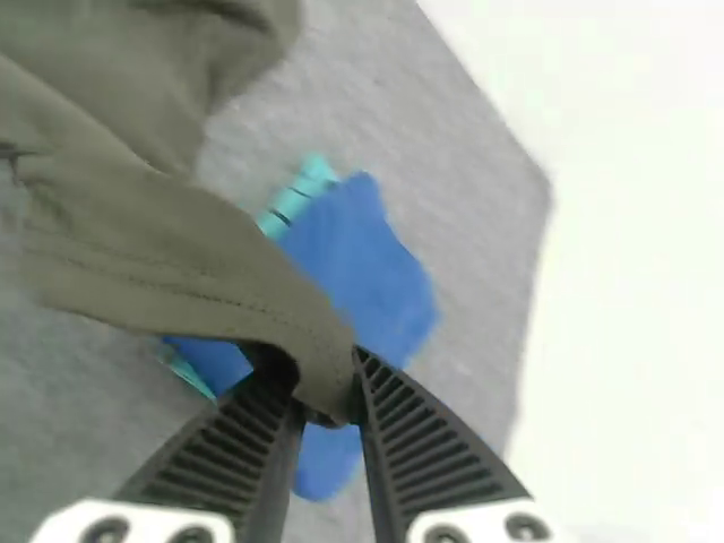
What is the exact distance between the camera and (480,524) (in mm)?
74

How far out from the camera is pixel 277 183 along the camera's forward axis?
349 millimetres

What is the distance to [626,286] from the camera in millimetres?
536

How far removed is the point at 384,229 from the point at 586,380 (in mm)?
301

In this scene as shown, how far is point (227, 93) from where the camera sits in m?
0.322

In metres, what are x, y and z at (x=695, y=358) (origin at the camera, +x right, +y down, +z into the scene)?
(0.293, 0.078, 0.465)

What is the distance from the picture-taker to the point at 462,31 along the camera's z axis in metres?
0.506

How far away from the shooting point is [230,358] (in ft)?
0.845

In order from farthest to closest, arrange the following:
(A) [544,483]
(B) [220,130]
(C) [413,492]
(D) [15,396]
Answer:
(A) [544,483], (B) [220,130], (D) [15,396], (C) [413,492]

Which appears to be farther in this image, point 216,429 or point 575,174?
point 575,174

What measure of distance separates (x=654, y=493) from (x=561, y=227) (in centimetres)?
30.4

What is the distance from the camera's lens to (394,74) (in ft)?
1.488

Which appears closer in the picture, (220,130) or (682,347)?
(220,130)

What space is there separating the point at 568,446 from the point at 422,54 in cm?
40.9

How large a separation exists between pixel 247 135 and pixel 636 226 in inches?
16.98

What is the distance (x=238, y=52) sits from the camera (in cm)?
30.8

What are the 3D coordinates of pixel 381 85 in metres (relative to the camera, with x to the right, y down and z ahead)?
(0.008, -0.161, 0.440)

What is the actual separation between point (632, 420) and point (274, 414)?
1.536ft

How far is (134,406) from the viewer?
26.7 centimetres

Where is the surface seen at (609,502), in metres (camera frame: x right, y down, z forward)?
(0.214, 0.209, 0.464)

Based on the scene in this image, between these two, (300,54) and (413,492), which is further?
(300,54)

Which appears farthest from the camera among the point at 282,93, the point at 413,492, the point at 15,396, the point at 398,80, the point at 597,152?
the point at 597,152

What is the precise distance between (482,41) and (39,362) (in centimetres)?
46.7
